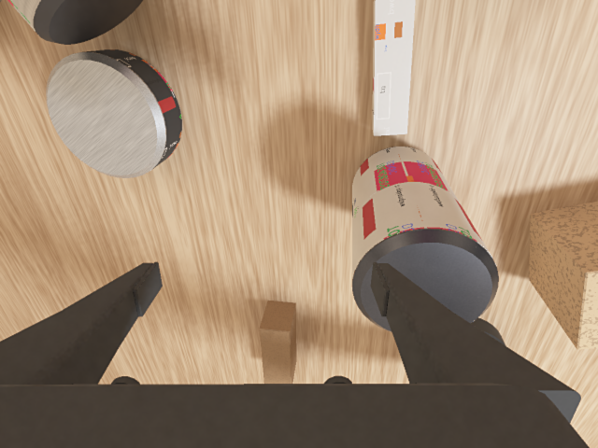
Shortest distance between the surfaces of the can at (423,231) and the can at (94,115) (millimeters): 136
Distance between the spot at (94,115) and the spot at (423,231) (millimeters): 222
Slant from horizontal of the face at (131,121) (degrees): 0
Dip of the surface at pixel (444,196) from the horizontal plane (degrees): 90
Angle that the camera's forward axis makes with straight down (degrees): 32
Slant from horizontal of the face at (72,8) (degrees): 90
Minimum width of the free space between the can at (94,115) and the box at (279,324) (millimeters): 165
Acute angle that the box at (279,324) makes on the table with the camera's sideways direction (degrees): 90
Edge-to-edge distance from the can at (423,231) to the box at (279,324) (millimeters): 120
